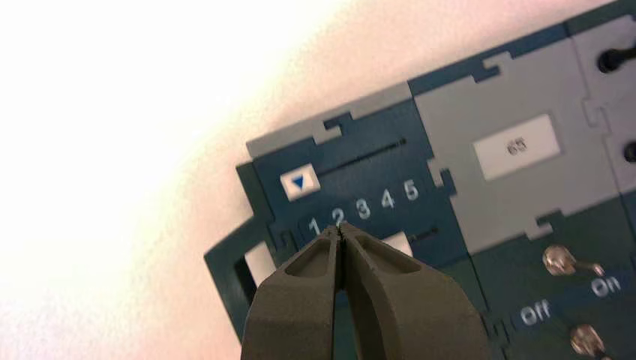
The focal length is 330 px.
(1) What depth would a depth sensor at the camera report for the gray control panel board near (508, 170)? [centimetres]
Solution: 19.2 centimeters.
